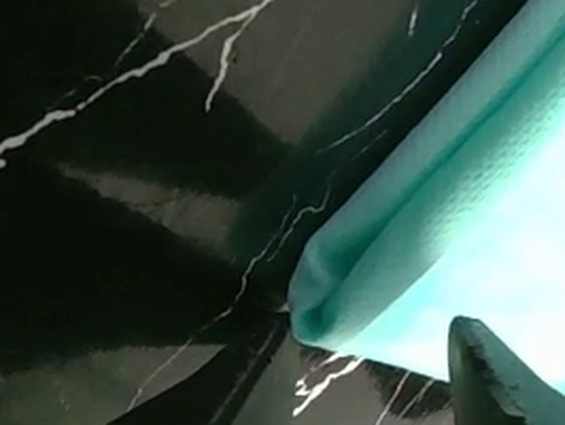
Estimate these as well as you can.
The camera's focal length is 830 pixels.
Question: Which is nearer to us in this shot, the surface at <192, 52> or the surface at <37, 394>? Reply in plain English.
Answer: Looks like the surface at <192, 52>.

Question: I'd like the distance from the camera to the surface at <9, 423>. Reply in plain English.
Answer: Estimated at 0.12 m.

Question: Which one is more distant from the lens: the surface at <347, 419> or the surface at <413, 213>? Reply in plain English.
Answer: The surface at <347, 419>, by depth.

